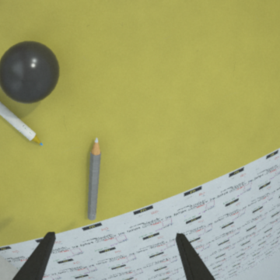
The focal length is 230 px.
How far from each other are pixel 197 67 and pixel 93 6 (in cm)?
10.2

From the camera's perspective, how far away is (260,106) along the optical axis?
0.242 metres

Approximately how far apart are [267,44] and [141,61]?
0.140m

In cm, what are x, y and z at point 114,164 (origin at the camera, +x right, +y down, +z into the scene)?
(-2.5, 2.4, 22.5)

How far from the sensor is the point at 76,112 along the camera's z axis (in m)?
0.184

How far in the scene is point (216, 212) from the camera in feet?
6.365

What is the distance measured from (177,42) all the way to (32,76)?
0.118m

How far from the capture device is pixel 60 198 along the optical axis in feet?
0.752

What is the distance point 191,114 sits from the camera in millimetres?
219

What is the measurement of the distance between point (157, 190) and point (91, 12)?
0.646ft

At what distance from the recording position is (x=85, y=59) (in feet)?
0.536

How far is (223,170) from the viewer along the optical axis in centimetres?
27.9

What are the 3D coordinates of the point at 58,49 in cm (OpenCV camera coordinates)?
(-5.8, -6.7, 15.3)

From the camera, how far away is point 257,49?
202 millimetres

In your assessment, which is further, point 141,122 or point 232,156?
point 232,156
